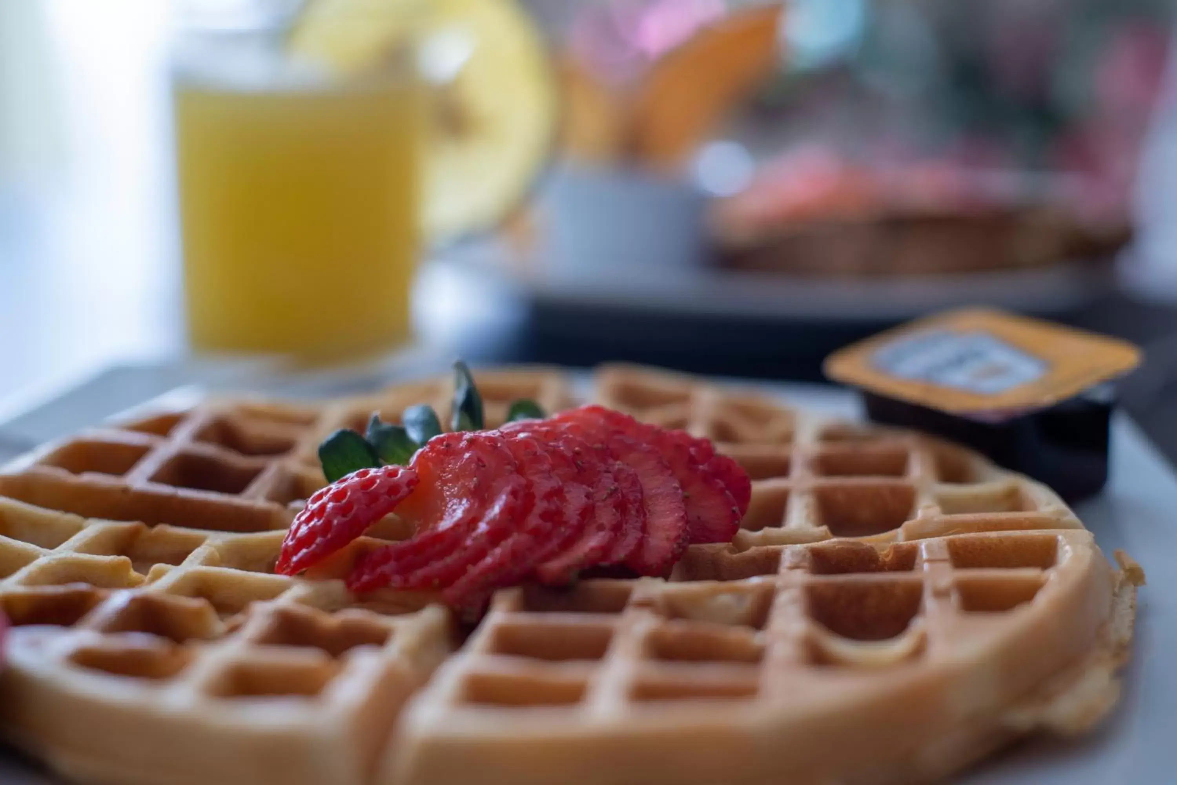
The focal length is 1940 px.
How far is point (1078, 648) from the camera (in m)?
0.27
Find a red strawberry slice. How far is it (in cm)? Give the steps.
Position in the image: (447, 505)
Edge pixels: (365, 590), (505, 444)
Span in pixels = sqrt((505 - 365)^2 + (590 - 444)^2) = 202 px
True span: about 2.9 cm
Depth = focal length * true span / span in pixels = 1940 * 2.9 / 202 = 27.9 cm
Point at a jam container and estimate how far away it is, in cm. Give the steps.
Position in the image: (997, 390)
Edge pixels: (832, 355), (1110, 418)
Span in pixels = sqrt((1110 - 832)^2 + (418 - 355)^2) = 285 px
True span: about 4.9 cm
Depth = focal length * true span / span in pixels = 1940 * 4.9 / 285 = 33.4 cm
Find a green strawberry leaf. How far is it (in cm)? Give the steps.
Position in the image: (466, 401)
Edge pixels: (460, 360), (469, 429)
Span in pixels = sqrt((469 - 460)^2 + (429 - 360)^2) = 70 px
True span: about 1.1 cm
Depth = focal length * true span / span in pixels = 1940 * 1.1 / 70 = 30.5 cm
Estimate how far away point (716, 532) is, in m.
0.29
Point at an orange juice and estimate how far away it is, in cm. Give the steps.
Position in the image: (298, 217)
Edge pixels: (296, 353), (303, 90)
Span in pixels = sqrt((303 - 296)^2 + (353 - 90)^2) = 263 px
True span: about 6.0 cm
Depth = focal length * true span / span in pixels = 1940 * 6.0 / 263 = 44.3 cm
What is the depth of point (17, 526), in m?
0.30
